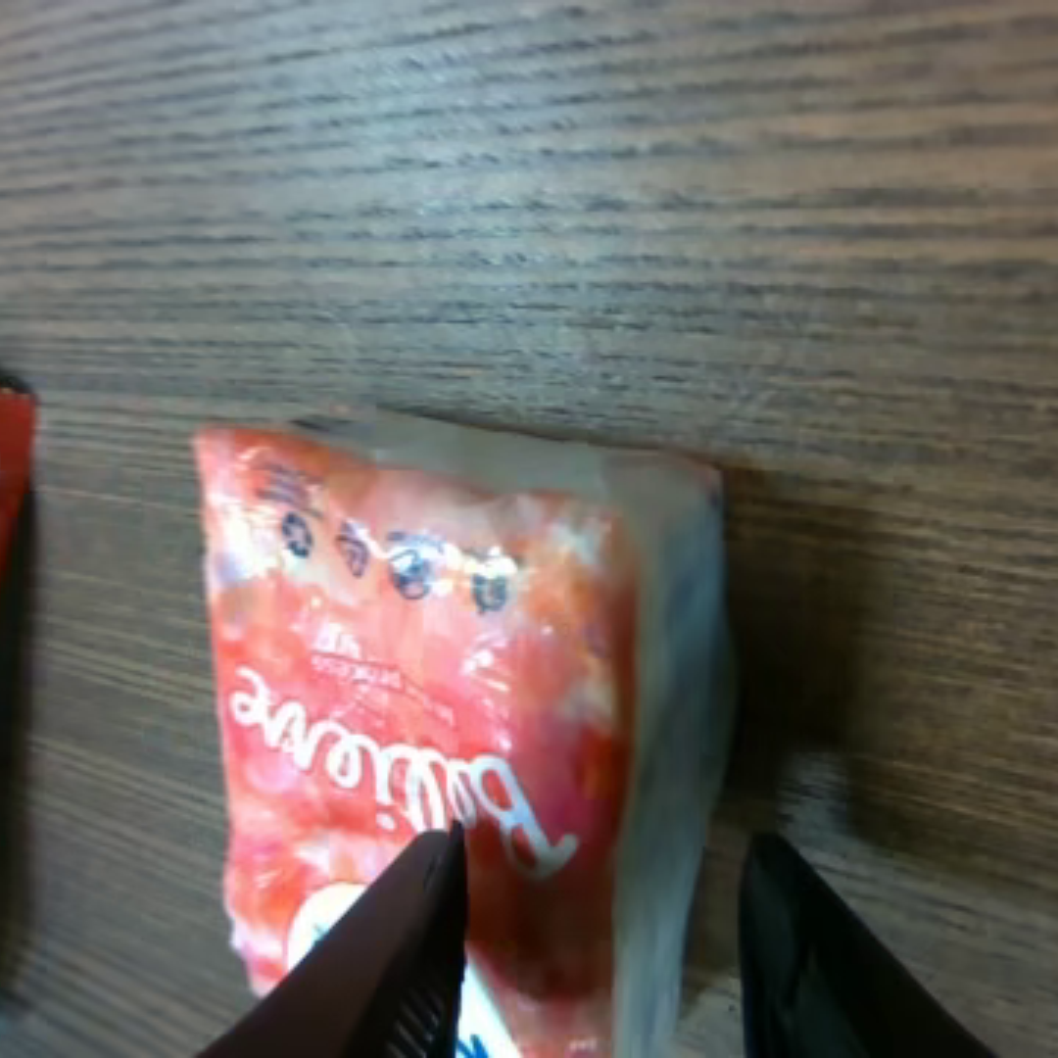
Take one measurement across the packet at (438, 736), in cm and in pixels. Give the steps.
Actual span ~ 5.6 cm
Edge pixels: (224, 749), (728, 720)
Span in the image = sqrt((728 - 224)**2 + (749 - 720)**2) = 505 px
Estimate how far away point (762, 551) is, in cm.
10.1
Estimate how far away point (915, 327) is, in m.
0.089
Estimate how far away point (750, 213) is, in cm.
9.4
